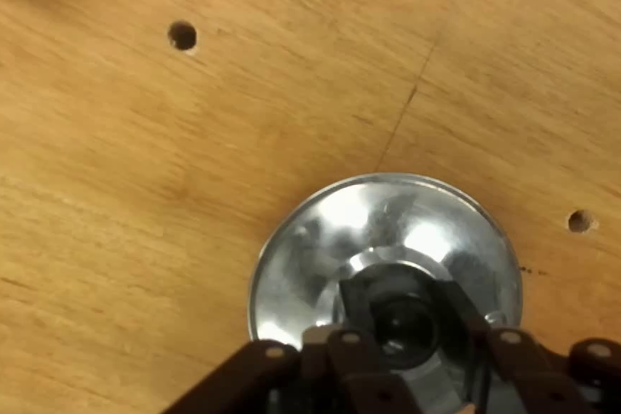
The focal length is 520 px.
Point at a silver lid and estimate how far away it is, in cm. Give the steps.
Pixel: (382, 218)
Edge pixels: (254, 270), (510, 242)
Span in the image = √((510 − 254)² + (270 − 242)²) = 258 px
Actual span ≈ 8.4 cm
Depth = focal length × actual span / span in the image = 520 × 8.4 / 258 = 16.9 cm
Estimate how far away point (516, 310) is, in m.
0.18
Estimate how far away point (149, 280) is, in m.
0.20
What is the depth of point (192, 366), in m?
0.20
